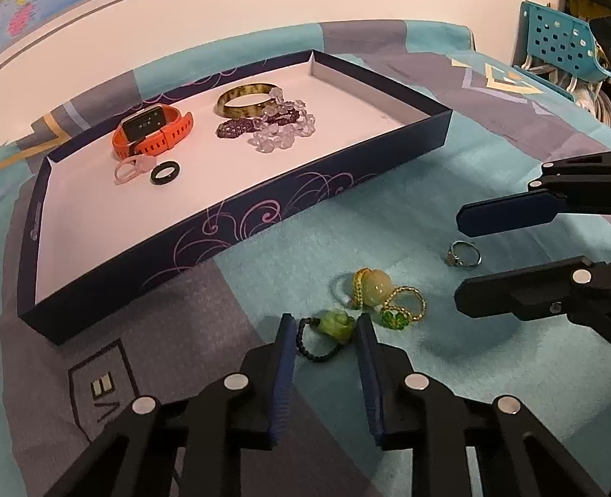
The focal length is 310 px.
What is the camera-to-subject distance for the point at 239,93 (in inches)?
10.88

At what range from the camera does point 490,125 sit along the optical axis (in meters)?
0.24

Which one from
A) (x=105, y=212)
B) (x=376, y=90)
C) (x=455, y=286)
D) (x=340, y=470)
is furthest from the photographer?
(x=376, y=90)

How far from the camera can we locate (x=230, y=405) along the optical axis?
0.07 meters

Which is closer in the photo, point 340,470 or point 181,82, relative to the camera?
point 340,470

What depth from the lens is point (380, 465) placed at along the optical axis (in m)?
0.09

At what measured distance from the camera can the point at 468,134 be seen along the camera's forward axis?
0.22 m

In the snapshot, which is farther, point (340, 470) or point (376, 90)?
point (376, 90)

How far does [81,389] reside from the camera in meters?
0.11

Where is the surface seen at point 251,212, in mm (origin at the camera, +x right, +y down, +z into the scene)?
(-26, -18, 150)

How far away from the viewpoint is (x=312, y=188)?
6.41 inches

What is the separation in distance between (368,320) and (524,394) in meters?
0.08

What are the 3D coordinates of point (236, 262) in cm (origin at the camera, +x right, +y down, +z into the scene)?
(-3.5, 0.7, 15.3)

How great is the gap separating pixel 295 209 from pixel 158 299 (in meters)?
0.09

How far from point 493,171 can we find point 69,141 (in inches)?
14.08

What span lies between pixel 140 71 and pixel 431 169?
326mm

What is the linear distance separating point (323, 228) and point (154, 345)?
0.343 ft

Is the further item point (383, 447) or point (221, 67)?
point (221, 67)

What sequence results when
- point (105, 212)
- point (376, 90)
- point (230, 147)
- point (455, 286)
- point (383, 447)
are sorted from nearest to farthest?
point (383, 447) → point (455, 286) → point (105, 212) → point (230, 147) → point (376, 90)

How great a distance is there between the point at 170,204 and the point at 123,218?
0.04m

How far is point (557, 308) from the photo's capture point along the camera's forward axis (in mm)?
77

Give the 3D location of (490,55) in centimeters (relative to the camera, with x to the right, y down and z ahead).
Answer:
(46.5, -49.5, 56.5)

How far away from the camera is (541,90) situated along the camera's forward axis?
1.032 ft
